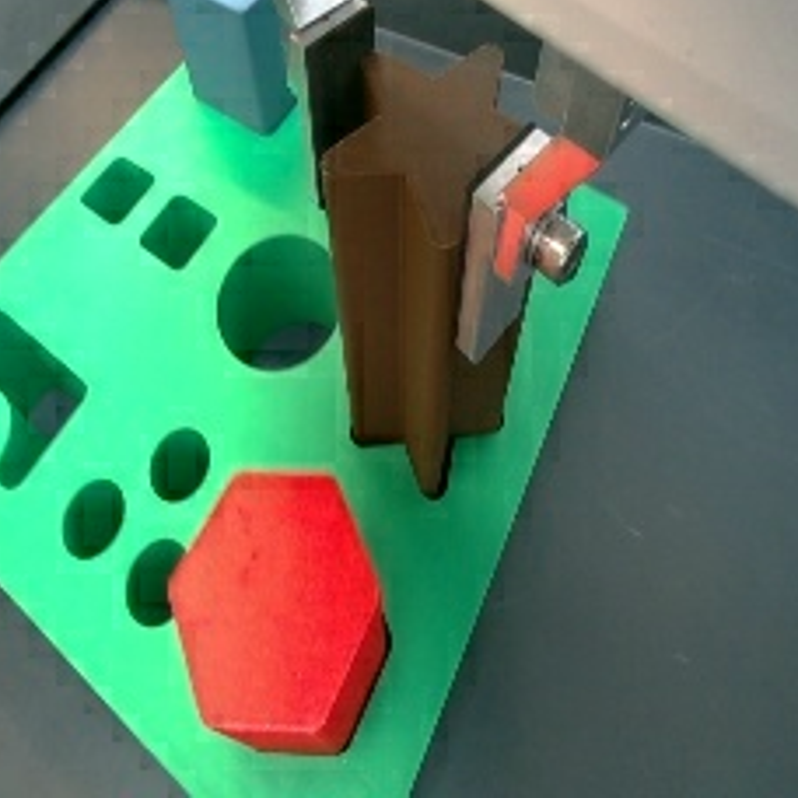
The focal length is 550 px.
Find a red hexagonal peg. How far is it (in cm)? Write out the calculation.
Location: (278, 607)
Edges: (173, 614), (383, 614)
Size in the image = 383 − 173 = 210 px
Actual size ≈ 4.9 cm
Distance = focal length × actual size / size in the image = 550 × 4.9 / 210 = 12.8 cm
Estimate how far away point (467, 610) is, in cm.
17.5
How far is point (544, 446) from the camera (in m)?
0.252
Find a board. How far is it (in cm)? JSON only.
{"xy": [50, 358], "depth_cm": 23.0}
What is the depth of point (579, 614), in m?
0.222
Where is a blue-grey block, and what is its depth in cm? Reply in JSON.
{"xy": [236, 29], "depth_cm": 23.5}
